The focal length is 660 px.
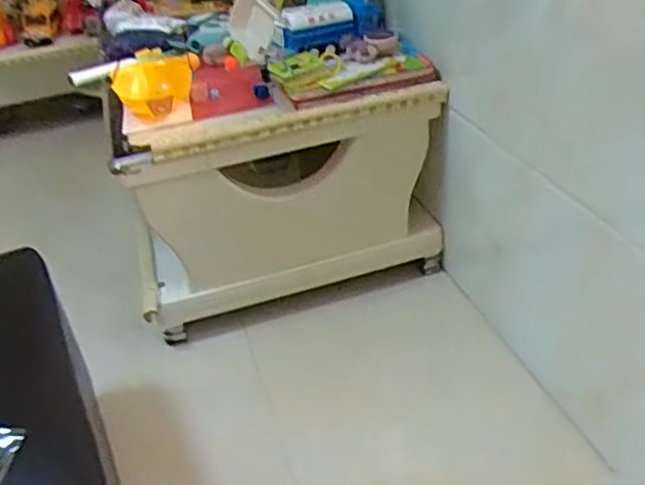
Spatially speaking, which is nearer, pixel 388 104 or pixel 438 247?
pixel 388 104

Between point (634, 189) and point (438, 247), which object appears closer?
point (634, 189)

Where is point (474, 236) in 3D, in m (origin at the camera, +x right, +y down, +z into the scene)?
(0.299, -0.011, 1.296)

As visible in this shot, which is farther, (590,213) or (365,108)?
(365,108)

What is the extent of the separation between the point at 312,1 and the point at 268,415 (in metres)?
0.85

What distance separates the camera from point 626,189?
2.909 ft

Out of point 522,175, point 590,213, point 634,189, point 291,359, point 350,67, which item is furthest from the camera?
point 291,359

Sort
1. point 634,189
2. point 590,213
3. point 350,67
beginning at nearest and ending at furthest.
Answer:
1. point 634,189
2. point 590,213
3. point 350,67

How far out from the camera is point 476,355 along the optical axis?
143.0 cm

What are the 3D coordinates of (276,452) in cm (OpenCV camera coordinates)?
(-8.7, 40.1, 125.8)

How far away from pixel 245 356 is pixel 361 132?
53.2cm

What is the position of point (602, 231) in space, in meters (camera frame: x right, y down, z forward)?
(0.402, -0.015, 0.946)

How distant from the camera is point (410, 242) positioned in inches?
56.95

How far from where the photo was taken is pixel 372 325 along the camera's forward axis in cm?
146.0

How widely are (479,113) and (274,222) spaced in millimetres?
462

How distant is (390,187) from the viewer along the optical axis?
4.459 feet

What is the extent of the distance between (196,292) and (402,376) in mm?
478

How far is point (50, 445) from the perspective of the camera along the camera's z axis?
26.68 inches

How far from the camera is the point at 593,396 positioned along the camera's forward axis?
41.44 inches

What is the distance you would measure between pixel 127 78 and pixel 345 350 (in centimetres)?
72.0

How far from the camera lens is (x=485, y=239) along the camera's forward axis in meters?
1.26

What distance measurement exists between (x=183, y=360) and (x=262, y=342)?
0.558 ft

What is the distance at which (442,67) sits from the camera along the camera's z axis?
4.153 feet
